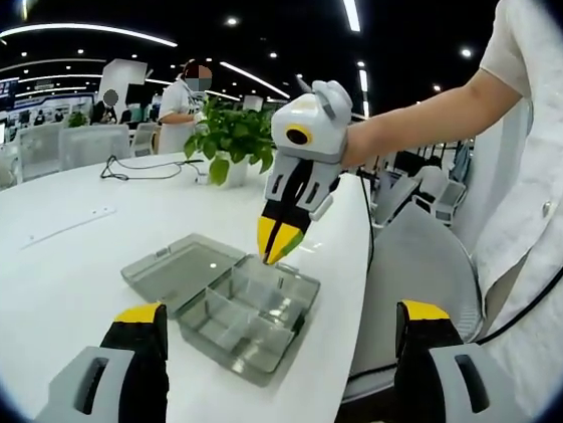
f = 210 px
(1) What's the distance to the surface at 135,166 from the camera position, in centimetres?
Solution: About 79.7 centimetres
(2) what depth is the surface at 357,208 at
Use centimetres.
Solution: About 82.3 centimetres
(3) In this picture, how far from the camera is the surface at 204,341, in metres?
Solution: About 0.165 metres
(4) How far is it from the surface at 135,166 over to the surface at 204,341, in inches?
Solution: About 36.8 inches
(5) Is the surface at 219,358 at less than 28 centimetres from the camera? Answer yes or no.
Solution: Yes
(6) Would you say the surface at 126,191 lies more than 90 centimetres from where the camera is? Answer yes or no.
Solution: No
